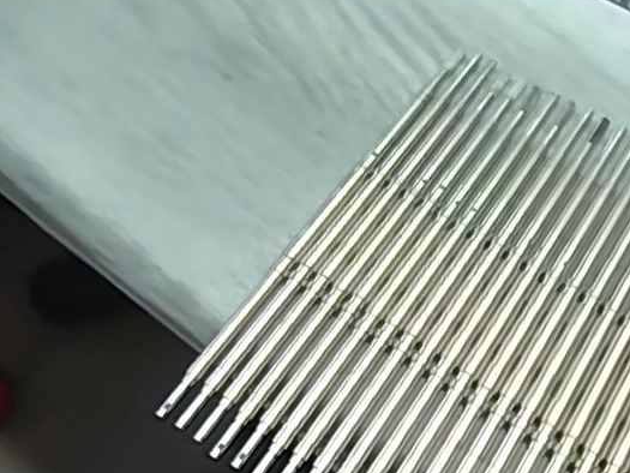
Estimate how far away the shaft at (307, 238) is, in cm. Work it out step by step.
Edges: (462, 58), (159, 418)
Actual span ≈ 23.7 cm
Apparent span = √((462 - 159)² + (418 - 58)²) = 471 px
Focal length ≈ 760 px
Depth = focal length × actual span / apparent span = 760 × 23.7 / 471 = 38.2 cm
